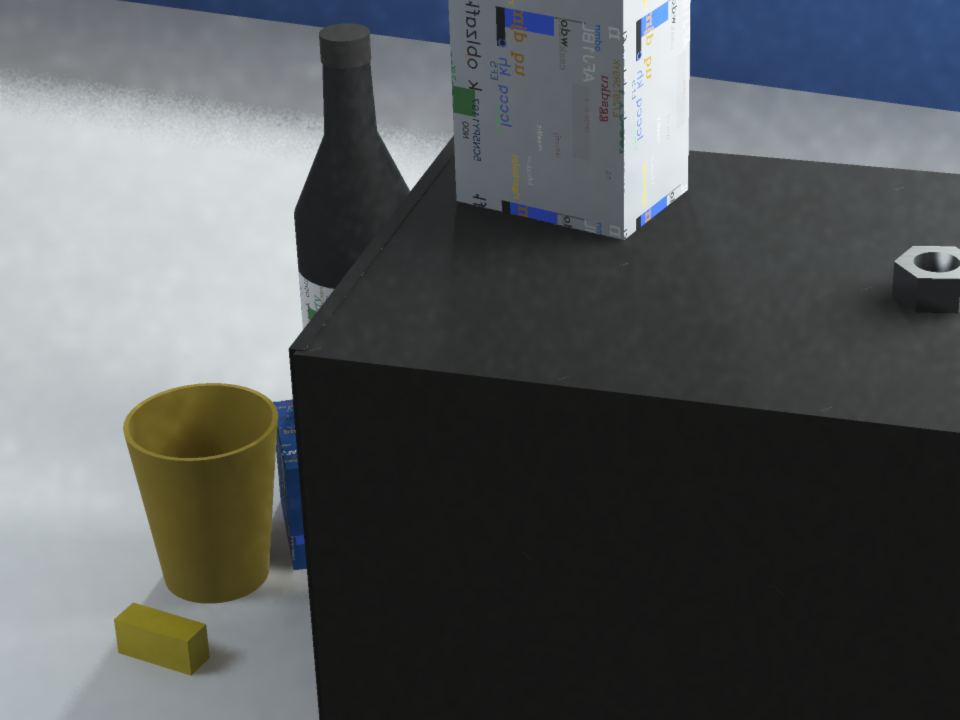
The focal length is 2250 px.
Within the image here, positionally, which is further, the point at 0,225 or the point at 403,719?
the point at 0,225

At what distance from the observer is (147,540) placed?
1403 millimetres

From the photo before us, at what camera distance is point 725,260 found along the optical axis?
1.04 metres

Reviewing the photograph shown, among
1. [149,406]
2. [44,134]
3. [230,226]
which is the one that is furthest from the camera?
[44,134]

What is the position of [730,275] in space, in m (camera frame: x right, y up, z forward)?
(0.114, 0.038, 1.023)

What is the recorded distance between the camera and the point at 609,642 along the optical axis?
0.99 metres

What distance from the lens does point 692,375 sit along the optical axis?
942 mm

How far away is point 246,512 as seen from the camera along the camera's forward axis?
1.31 metres

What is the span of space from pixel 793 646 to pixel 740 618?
2.6 cm

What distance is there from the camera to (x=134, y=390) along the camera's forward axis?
1.57m

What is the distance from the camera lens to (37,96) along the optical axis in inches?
81.28

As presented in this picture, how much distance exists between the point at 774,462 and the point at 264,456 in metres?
0.45

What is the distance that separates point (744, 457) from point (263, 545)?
481mm

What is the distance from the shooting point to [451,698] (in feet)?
3.40

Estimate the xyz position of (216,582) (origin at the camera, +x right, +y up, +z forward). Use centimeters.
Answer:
(-15.6, -13.2, 133.1)

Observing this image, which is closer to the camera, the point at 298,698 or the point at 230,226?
the point at 298,698

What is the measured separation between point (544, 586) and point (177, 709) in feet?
1.12
